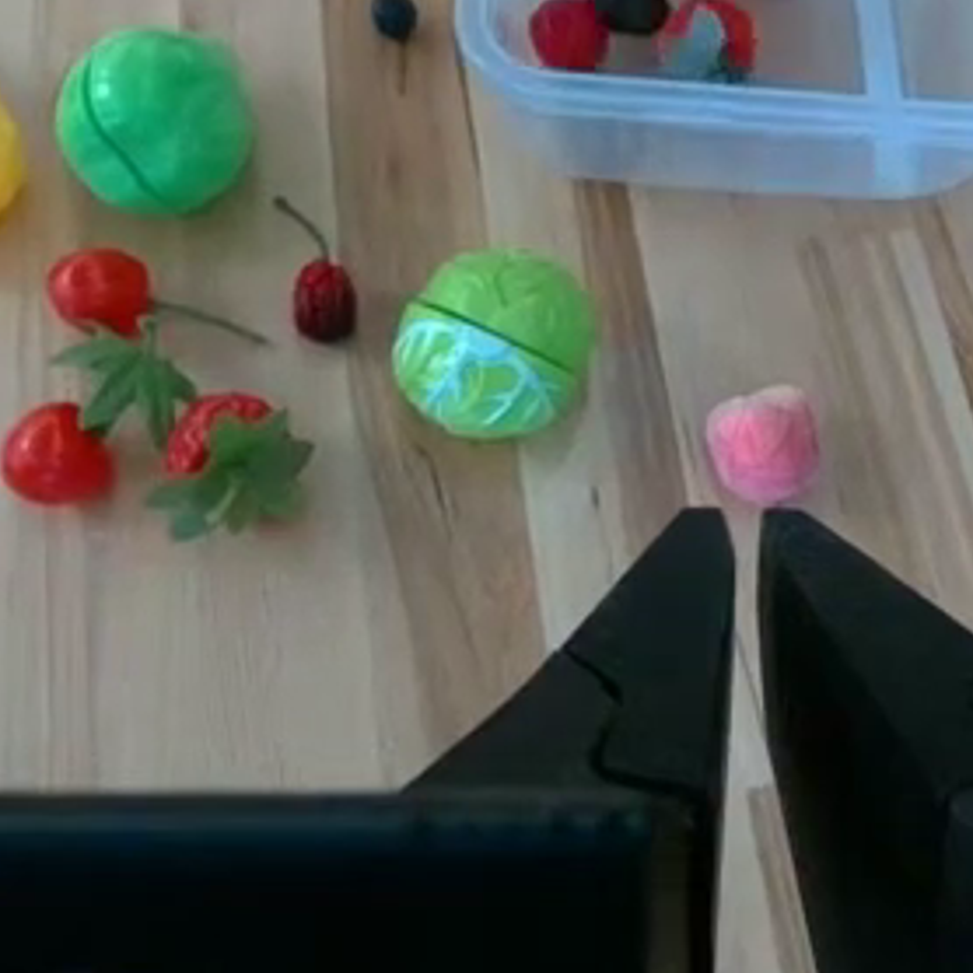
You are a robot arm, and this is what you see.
Of the two objects, the round red fruit @ (57, 463) and the plain green ball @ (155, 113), the one that is longer in reality is the plain green ball.
In the frame, the strawberry @ (236, 460) relative to the round red fruit @ (57, 463) is on the right.
The direction the plain green ball must move sideways to be horizontally centred in the image is right.
the on-screen vertical direction for getting the plain green ball to the round red fruit @ (57, 463) is down
The way the plain green ball must go, vertically in the frame, to land at the strawberry @ (236, 460) is down.
